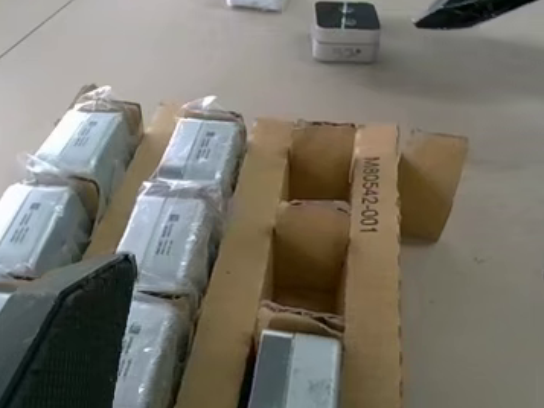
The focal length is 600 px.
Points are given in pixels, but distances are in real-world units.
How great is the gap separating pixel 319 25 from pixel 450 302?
7.56 inches

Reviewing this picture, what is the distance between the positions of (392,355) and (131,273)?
9.3cm

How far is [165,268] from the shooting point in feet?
0.58

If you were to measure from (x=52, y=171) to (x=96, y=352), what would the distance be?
0.14 m

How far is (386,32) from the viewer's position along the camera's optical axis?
1.275ft

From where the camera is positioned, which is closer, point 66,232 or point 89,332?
point 89,332

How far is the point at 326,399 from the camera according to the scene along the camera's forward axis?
147 mm

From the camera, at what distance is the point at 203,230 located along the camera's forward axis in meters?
0.19

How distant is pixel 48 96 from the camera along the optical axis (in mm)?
324

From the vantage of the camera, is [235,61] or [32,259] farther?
[235,61]

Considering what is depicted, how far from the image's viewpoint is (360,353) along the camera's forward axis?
6.54 inches

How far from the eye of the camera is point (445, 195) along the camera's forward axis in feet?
0.78

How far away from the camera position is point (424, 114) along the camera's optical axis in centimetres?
31.9

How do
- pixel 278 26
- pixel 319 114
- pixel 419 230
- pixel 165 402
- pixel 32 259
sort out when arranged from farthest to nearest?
1. pixel 278 26
2. pixel 319 114
3. pixel 419 230
4. pixel 32 259
5. pixel 165 402

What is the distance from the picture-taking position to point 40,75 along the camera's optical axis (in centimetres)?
33.9

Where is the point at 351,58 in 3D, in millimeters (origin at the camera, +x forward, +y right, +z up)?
(357, 47, 85)

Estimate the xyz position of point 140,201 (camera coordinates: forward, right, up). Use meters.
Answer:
(0.198, -0.043, 0.000)

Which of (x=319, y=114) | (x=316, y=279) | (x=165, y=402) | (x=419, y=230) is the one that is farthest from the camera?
(x=319, y=114)

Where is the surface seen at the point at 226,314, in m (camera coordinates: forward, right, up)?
(0.180, -0.014, -0.034)

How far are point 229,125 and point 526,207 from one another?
13.7cm

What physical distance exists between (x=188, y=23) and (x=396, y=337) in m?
0.28
